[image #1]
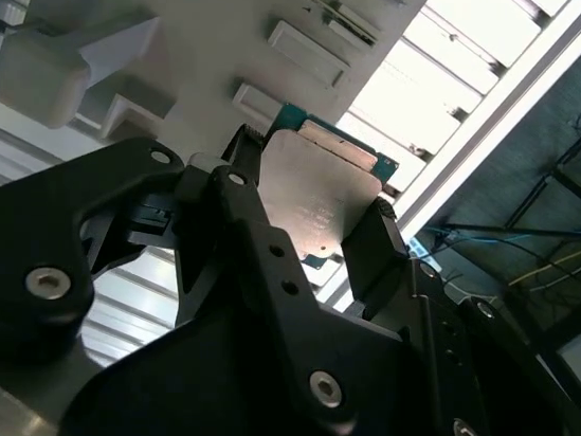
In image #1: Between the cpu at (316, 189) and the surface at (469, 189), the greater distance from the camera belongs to the surface at (469, 189).
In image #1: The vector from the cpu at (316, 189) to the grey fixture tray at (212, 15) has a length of 18.6cm.
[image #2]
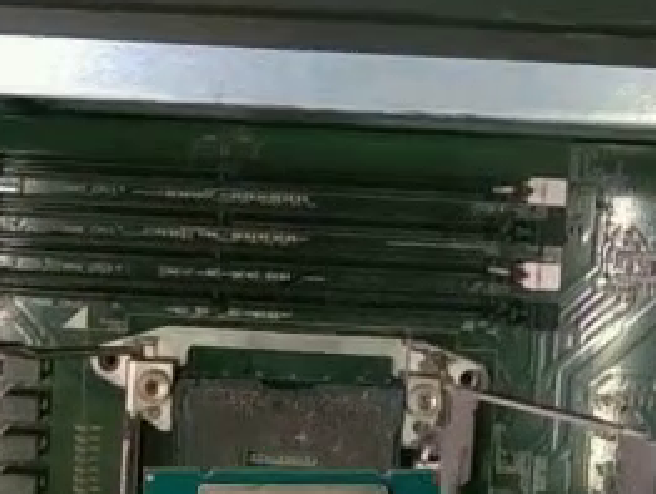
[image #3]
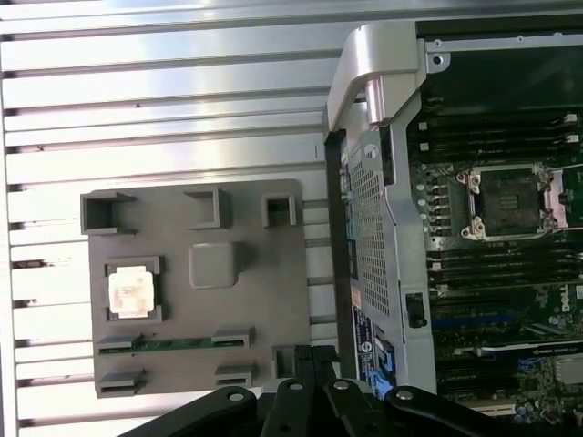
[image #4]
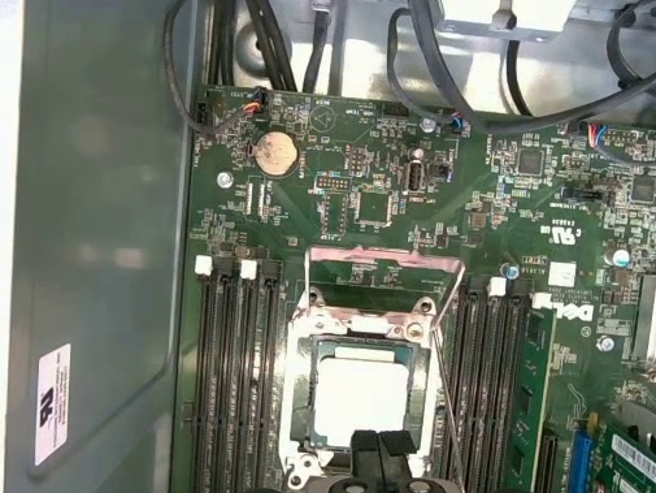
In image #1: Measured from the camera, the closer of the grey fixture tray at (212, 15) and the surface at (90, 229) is the surface at (90, 229).
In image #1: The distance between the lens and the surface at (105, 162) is 9.5cm.
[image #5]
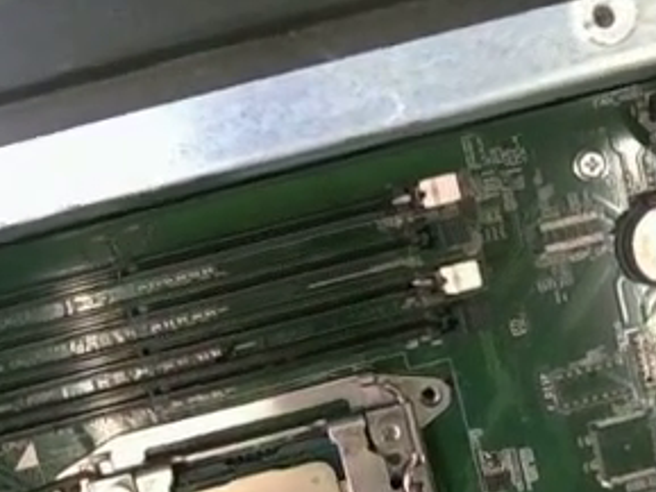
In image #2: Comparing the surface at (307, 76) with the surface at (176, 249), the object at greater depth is the surface at (176, 249).
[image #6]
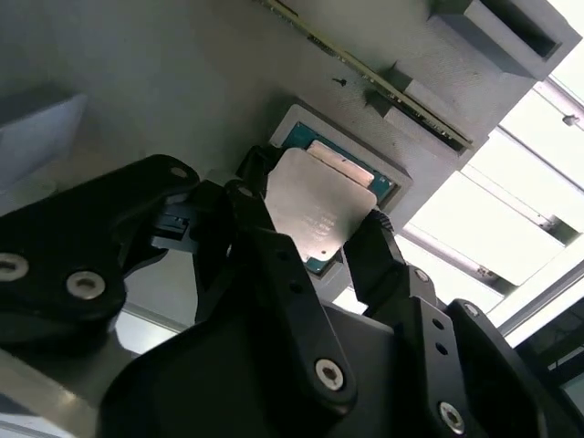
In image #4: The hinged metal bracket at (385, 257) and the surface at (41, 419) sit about 15.9cm from each other.
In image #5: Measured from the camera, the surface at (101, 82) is 7.6cm away.
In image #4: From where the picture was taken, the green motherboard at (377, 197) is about 25.1cm away.
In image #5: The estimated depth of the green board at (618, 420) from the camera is 22.8cm.
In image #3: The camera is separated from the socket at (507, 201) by 35.8cm.
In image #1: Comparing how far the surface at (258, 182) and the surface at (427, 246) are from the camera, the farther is the surface at (427, 246).
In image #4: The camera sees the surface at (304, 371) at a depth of 25.3cm.
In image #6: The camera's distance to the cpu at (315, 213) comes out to 14.5cm.
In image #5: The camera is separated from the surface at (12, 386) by 22.6cm.
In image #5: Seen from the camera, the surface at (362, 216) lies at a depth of 22.3cm.
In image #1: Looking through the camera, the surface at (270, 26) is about 27.4cm away.
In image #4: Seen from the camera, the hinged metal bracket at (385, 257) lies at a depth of 25.2cm.
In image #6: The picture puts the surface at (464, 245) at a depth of 18.1cm.
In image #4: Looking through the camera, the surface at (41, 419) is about 14.0cm away.
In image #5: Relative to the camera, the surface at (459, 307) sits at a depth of 22.4cm.
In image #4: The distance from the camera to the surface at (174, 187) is 23.8cm.
